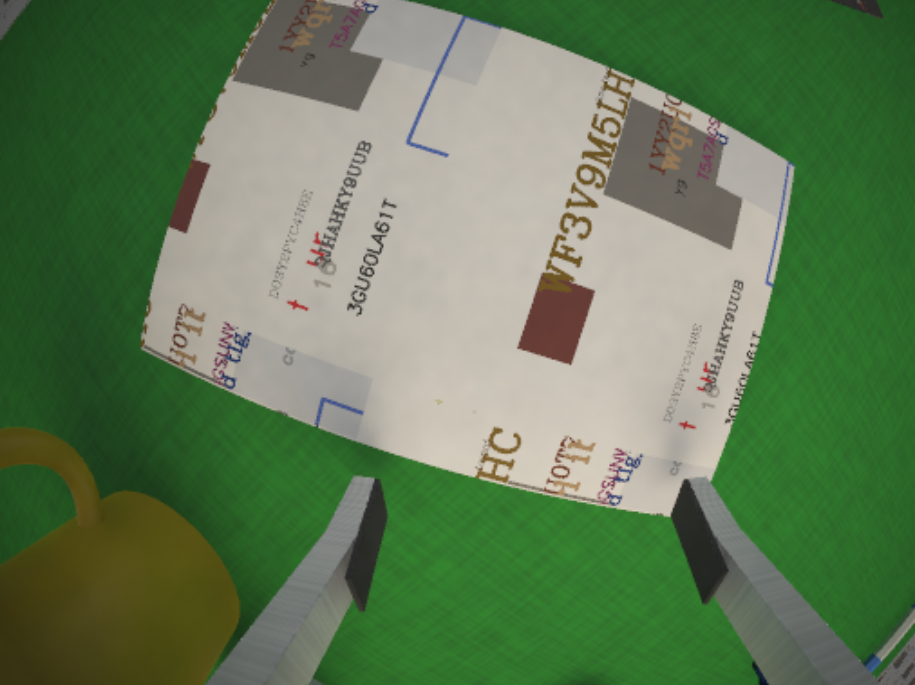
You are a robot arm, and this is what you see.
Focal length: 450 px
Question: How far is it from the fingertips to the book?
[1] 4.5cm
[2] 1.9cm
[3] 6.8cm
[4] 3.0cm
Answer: 3

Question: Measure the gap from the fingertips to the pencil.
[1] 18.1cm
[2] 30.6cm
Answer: 2

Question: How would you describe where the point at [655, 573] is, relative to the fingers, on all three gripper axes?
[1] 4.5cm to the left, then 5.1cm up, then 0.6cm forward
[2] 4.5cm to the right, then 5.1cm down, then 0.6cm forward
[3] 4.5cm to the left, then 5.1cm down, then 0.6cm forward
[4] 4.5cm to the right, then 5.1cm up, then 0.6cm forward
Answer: 2

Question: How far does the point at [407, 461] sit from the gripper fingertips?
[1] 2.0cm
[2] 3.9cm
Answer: 2

